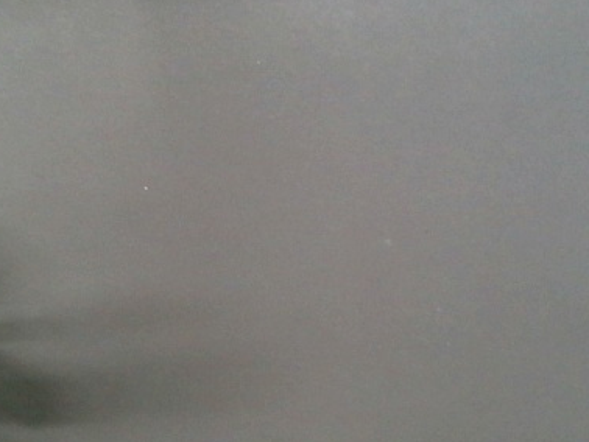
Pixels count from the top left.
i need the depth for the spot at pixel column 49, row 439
59.5 cm
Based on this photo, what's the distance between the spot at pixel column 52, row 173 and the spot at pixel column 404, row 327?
36.7 cm
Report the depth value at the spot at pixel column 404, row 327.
59.7 cm
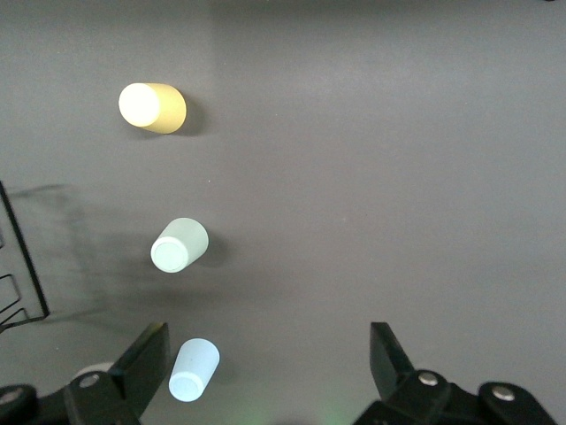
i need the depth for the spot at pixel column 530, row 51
51.1 cm
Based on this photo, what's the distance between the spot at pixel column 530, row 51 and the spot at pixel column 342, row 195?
35.2 cm
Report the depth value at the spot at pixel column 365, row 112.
53.4 cm
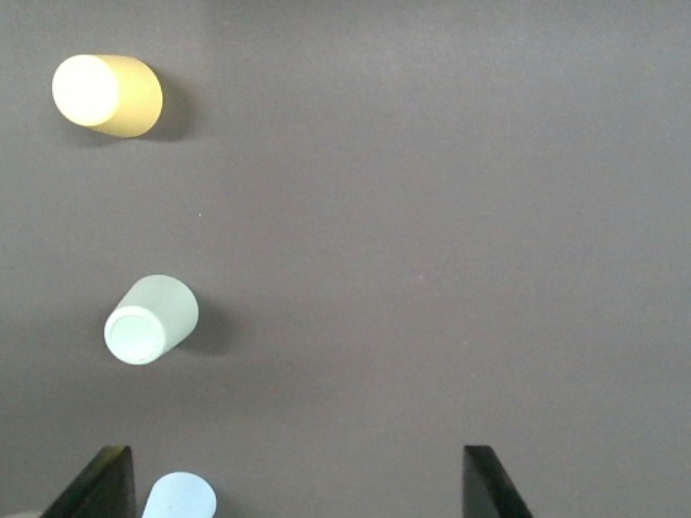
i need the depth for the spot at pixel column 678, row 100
54.7 cm
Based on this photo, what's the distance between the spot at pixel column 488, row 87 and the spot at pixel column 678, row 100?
18.3 cm
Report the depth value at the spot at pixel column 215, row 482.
62.3 cm
